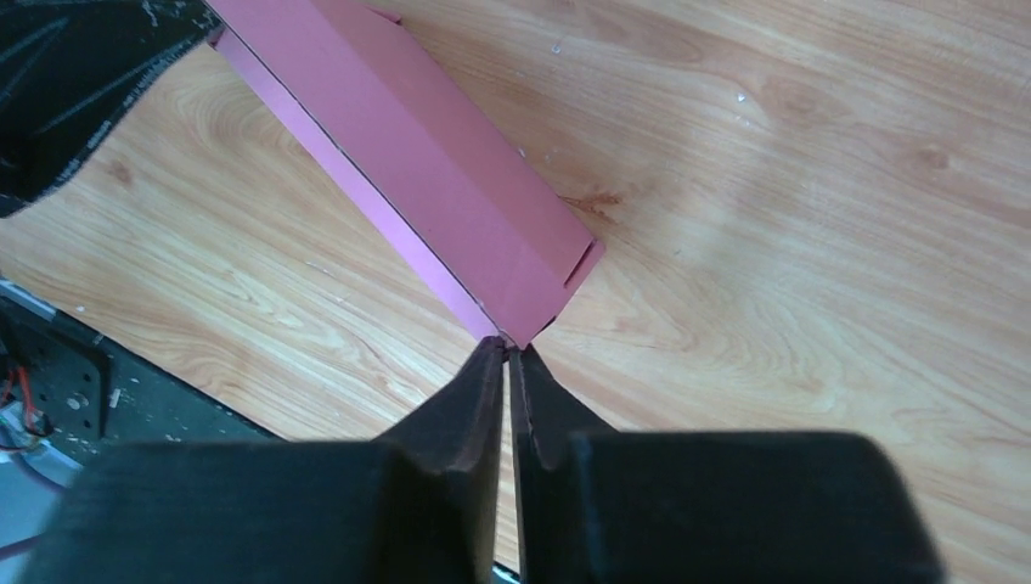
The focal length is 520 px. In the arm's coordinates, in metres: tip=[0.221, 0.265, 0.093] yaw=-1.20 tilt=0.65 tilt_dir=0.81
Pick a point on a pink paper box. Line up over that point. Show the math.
Pink paper box: at (474, 219)
Going straight down, the gripper lands at: (558, 278)
Error right in the picture: about -0.008 m
Error up in the picture: about 0.037 m
Picture right, in the arm's axes = (cos(yaw), sin(yaw)) = (cos(-1.20), sin(-1.20)) = (0.362, -0.932)
Picture up, in the arm's axes = (-sin(yaw), cos(yaw)) = (0.932, 0.362)
Move = error right * picture right + error up * picture up = -0.008 * (0.362, -0.932) + 0.037 * (0.932, 0.362) = (0.032, 0.021) m
New position = tip + move = (0.221, 0.265) + (0.032, 0.021) = (0.253, 0.286) m
Distance to move = sqrt(0.032^2 + 0.021^2) = 0.038 m
Lined up before the move (within 0.02 m)? 0.038 >= 0.02, so no
